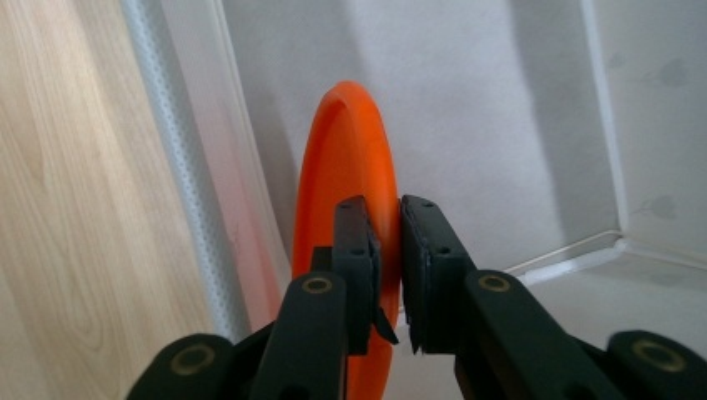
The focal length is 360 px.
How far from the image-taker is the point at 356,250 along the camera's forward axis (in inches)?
3.22

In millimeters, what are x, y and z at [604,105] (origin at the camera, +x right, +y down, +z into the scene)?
(197, -73, 281)

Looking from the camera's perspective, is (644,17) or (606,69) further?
(606,69)

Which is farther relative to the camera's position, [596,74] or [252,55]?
[596,74]

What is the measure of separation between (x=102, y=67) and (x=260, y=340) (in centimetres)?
25.0

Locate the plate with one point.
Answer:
(347, 167)

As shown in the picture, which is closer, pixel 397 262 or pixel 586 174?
pixel 397 262

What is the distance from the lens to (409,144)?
266mm

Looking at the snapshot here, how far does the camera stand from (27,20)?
0.228 metres

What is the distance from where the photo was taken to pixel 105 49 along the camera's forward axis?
0.235 metres

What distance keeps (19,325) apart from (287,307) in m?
0.283

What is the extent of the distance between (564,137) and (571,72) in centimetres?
5.0

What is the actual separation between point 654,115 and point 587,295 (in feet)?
0.444

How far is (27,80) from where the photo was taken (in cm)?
23.0

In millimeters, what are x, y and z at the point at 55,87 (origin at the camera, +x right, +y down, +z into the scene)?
(-192, -73, 233)

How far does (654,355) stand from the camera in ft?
0.184

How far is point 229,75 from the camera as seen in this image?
241 millimetres

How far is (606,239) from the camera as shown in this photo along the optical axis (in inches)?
11.48
